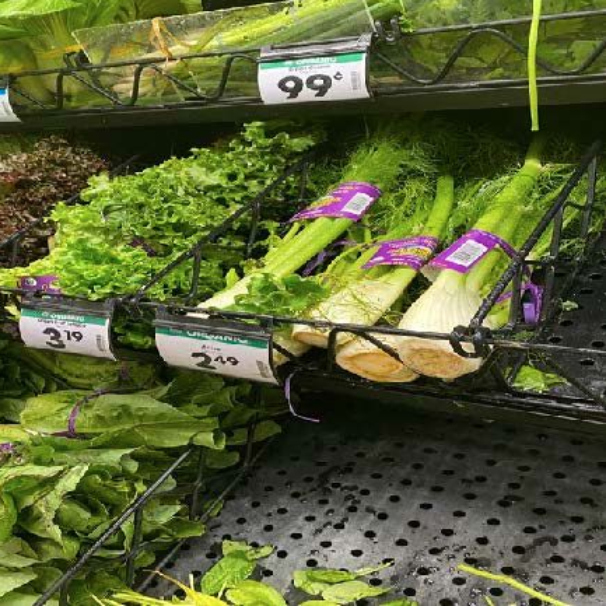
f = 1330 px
What's the z-distance of the white vegetable stem seen at column 469, row 284 from the camera in mm? -> 1099 mm
